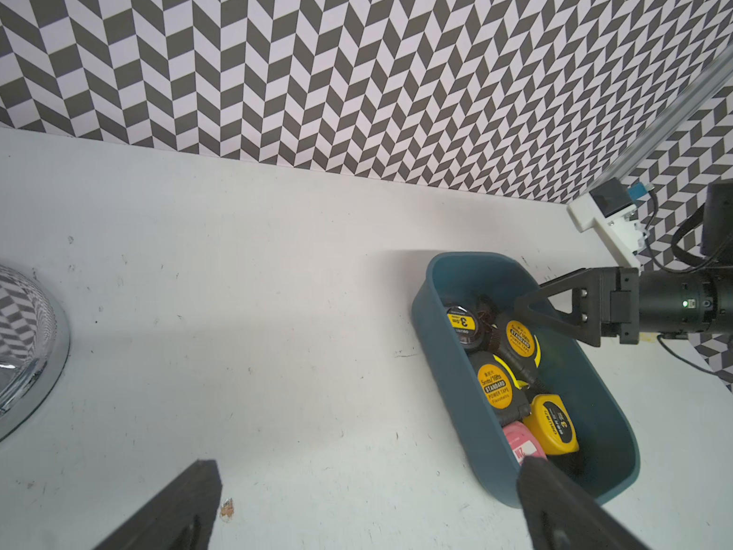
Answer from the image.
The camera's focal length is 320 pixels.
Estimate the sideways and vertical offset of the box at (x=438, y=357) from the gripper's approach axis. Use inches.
Right 3.8 in and down 4.8 in
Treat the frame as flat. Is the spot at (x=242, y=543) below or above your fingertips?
Below
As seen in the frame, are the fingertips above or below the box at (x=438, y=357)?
Below
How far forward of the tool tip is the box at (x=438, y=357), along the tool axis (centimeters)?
19.0 cm
